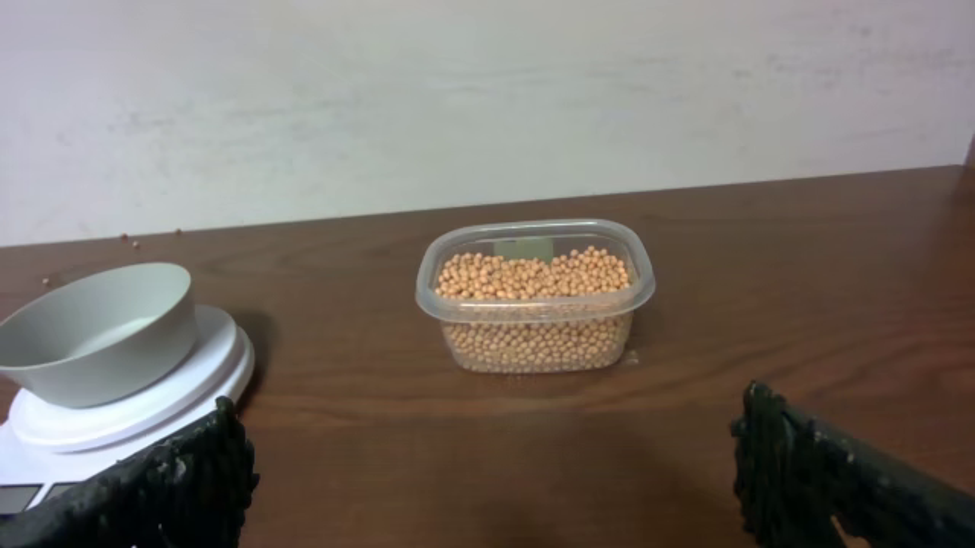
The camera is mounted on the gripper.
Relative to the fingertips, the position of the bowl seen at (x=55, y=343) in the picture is higher.
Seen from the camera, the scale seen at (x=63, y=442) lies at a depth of 11.5 inches.
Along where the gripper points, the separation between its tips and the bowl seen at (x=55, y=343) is 8.7 inches.
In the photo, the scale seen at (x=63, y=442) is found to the left of the gripper.
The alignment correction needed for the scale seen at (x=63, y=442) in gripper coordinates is 9.9 inches to the left and 5.6 inches down.
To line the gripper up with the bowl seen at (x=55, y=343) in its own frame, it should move 12.1 inches to the left and 4.7 inches down.
